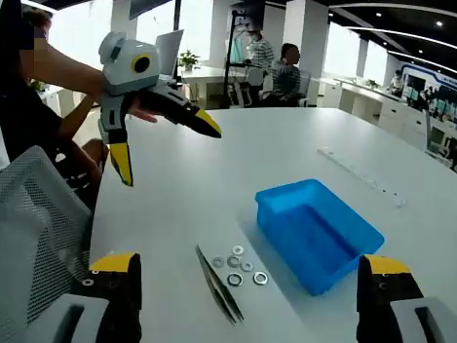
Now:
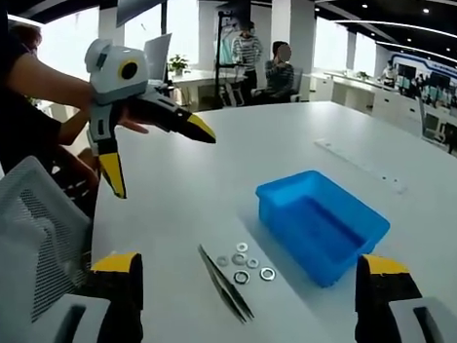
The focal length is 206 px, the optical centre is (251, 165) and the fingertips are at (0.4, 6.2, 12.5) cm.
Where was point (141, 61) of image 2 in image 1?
[154, 57]
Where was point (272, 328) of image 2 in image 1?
[263, 332]
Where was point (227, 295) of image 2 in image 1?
[220, 297]
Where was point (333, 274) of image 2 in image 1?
[325, 283]
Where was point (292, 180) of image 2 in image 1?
[292, 188]
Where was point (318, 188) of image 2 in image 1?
[317, 197]
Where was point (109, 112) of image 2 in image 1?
[121, 103]
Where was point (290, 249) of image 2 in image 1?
[285, 256]
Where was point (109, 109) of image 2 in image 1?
[121, 100]
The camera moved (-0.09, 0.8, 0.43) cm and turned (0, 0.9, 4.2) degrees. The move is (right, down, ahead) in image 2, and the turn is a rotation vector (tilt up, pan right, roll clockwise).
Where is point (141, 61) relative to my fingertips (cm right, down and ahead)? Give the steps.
Match in image 1: (154, 57)
Lens distortion: too large to triangulate
Depth by eye ≈ 20.2 cm
Right of the camera ≈ -13.4 cm
Down from the camera ≈ -12.6 cm
From the fingertips = (right, down, depth) - fingertips = (-13.4, -12.6, 20.2) - (0.4, 6.2, 12.5) = (-13.8, -18.8, 7.7) cm
Would closing now pinch that exact spot? no
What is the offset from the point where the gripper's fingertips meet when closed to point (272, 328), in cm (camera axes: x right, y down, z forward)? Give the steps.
Match in image 1: (263, 332)
Lens distortion: too large to triangulate
Depth by eye ≈ 16.1 cm
Right of the camera ≈ 2.1 cm
Down from the camera ≈ 16.7 cm
From the fingertips = (right, down, depth) - fingertips = (2.1, 16.7, 16.1) - (0.4, 6.2, 12.5) = (1.7, 10.5, 3.6) cm
Would closing now pinch that exact spot? no
